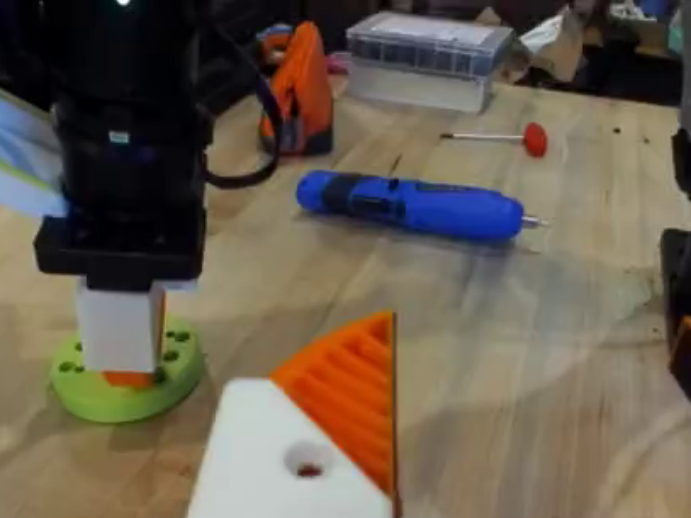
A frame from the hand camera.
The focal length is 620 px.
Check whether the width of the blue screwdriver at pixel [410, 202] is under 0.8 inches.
No

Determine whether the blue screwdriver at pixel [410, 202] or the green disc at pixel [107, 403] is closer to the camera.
Going with the green disc.

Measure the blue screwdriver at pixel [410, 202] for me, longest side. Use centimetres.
It comes to about 20.8 centimetres.

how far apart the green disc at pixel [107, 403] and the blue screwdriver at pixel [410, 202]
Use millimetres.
Approximately 296 millimetres.

